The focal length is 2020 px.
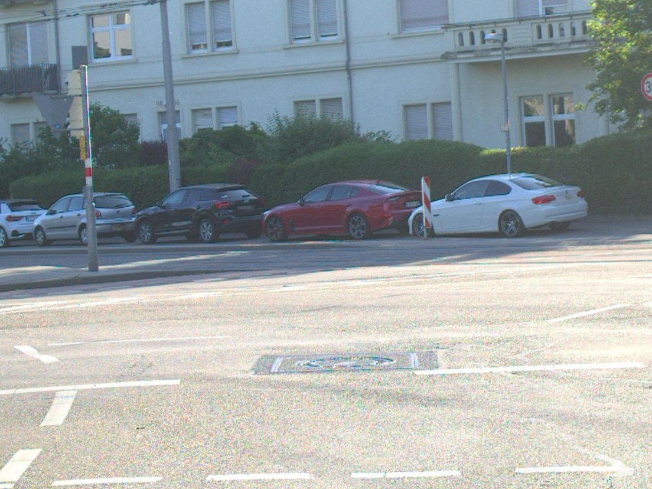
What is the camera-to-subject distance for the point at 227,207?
53.0 metres

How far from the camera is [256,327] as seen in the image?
686 inches

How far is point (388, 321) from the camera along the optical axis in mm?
17575

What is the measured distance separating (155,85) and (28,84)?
540 cm

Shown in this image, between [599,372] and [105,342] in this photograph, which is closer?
[599,372]

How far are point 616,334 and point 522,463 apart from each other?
19.9 feet

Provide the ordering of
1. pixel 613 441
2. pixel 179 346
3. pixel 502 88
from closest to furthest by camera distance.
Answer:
pixel 613 441
pixel 179 346
pixel 502 88

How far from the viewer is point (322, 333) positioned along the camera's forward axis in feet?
54.5

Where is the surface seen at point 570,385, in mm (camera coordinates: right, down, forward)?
(1520, 875, 12615)

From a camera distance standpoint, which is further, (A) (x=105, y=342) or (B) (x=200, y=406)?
(A) (x=105, y=342)

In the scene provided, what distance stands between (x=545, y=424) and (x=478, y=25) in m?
57.1

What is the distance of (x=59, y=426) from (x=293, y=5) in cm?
6216

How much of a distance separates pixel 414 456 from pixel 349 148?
44.3m

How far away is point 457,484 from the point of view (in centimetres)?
926

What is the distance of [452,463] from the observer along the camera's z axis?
984cm

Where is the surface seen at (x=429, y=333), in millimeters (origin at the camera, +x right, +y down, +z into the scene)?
(825, 711, 16253)

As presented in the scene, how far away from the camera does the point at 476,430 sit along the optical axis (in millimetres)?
10878

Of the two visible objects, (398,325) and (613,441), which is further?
(398,325)

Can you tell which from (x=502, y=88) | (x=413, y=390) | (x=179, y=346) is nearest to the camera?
(x=413, y=390)

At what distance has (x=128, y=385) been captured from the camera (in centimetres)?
1318

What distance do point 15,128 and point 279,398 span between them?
68.4m

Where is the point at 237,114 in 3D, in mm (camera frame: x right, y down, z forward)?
(-3289, -4756, 74652)

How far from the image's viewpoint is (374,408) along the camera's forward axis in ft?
38.9
